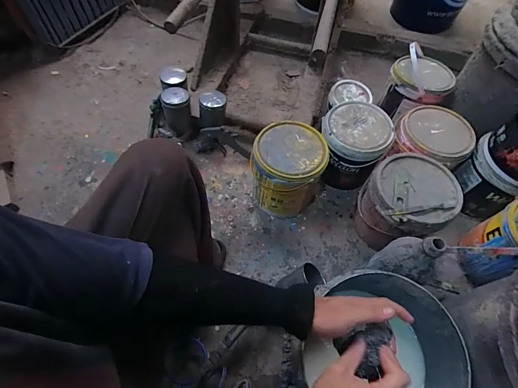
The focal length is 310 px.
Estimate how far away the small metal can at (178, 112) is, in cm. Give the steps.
Endpoints: (174, 87), (177, 137)
Physical span ≈ 14.8 cm
Span in the image = √((177 - 174)² + (137 - 87)²) = 50 px
Distance from the camera = focal length × physical span / span in the image = 310 × 14.8 / 50 = 91.8 cm
